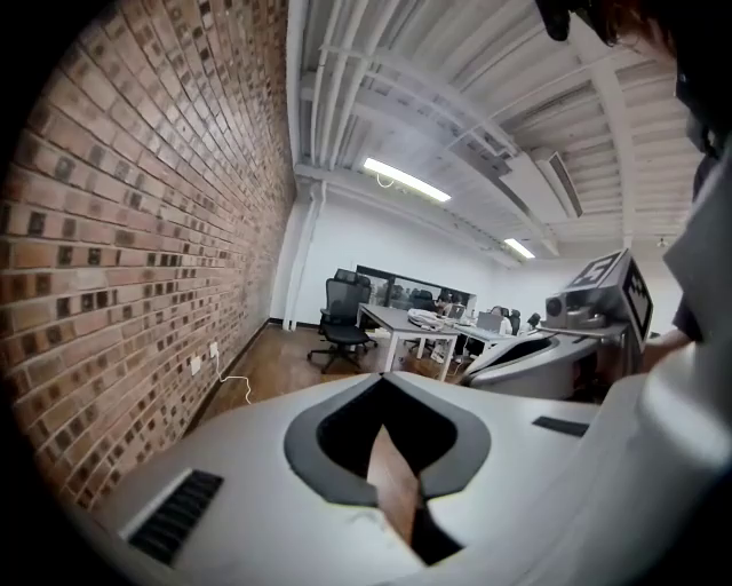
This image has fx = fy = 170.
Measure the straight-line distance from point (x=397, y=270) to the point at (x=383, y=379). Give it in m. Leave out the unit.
3.44
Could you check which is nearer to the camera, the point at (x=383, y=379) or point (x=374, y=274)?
point at (x=383, y=379)
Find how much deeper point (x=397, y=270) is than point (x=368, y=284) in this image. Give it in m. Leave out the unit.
0.60
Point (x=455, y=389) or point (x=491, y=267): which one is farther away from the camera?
point (x=491, y=267)
